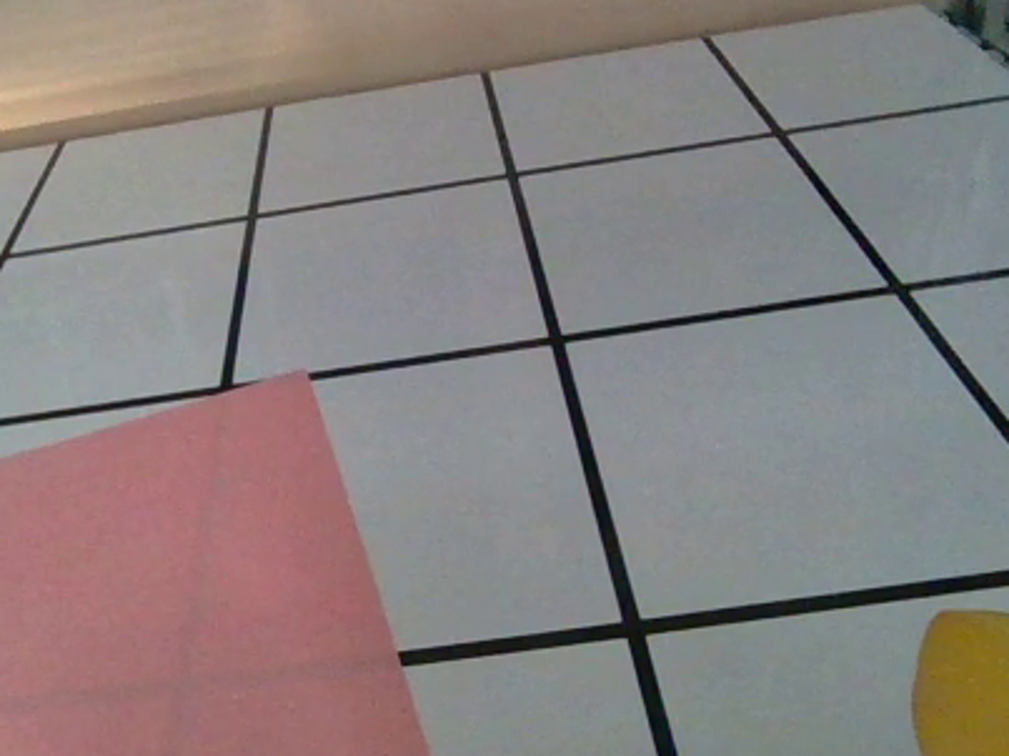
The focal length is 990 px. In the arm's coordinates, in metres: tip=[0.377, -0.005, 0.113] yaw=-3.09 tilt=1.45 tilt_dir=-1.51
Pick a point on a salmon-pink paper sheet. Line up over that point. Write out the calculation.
Salmon-pink paper sheet: pixel (143, 604)
Where the gripper would land: below the image
Error right in the image ≈ -0.080 m
Error up in the image ≈ 0.101 m
Image right, in the arm's axes = (cos(yaw), sin(yaw)) = (cos(-3.09), sin(-3.09)) = (-0.999, -0.052)
Image up, in the arm's axes = (-sin(yaw), cos(yaw)) = (0.052, -0.999)
Move = error right × image right + error up × image up = -0.080 × (-0.999, -0.052) + 0.101 × (0.052, -0.999) = (0.085, -0.097) m
Target = tip + move = (0.377, -0.005) + (0.085, -0.097) = (0.462, -0.102) m
Distance to move = √(0.085² + (-0.097)²) = 0.129 m
Lined up before moving (within 0.02 m)? 0.129 ≥ 0.02, so no
